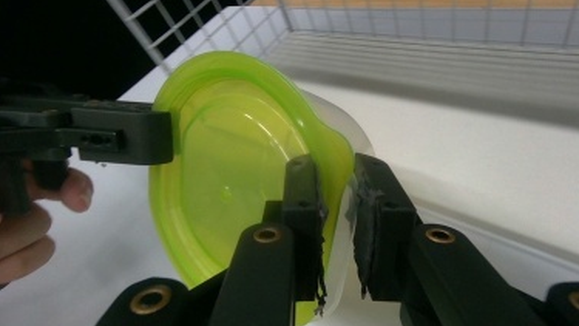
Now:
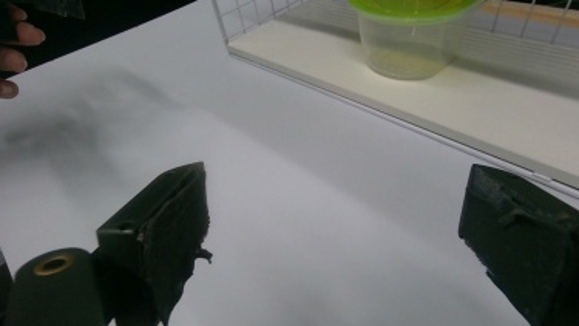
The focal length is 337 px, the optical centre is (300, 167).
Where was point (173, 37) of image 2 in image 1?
hidden
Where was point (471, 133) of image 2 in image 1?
[534, 233]
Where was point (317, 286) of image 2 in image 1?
out of view
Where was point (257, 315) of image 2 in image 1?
out of view
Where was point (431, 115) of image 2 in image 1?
[469, 204]
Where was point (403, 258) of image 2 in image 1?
out of view
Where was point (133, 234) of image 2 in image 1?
on the gripper
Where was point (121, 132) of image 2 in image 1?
[104, 268]
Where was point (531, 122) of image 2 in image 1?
out of view
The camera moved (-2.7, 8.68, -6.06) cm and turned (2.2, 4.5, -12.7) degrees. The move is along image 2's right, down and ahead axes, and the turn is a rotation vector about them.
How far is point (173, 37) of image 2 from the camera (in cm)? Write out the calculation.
Match in image 1: hidden, so can't triangulate
Estimated depth ~ 46.1 cm
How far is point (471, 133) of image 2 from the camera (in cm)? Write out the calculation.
Match in image 1: (534, 233)
Lens distortion: small
Corrected for the turn = (534, 233) rotated by (-2.2, -4.5, 12.7) degrees = (479, 288)
Shift in y = 288 - 133 = 155 px
Pixels from centre = 288 - 167 = 121 px
Depth = (focal length * move down - pixels from centre * move ahead) / shift = (337 * 8.68 - 121 * (-6.06)) / 155 = (2925.16 - (-733.26)) / 155 = 3658.42 / 155 = 23.6 cm
